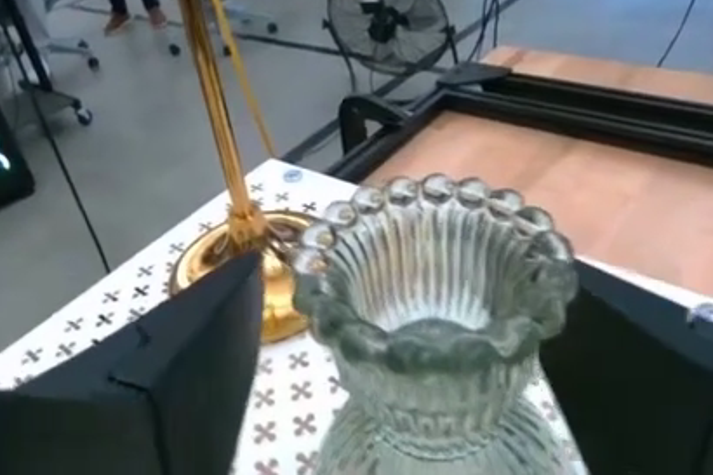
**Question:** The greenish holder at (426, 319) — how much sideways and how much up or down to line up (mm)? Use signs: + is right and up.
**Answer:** +7, -5

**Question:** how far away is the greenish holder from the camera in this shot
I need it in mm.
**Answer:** 101

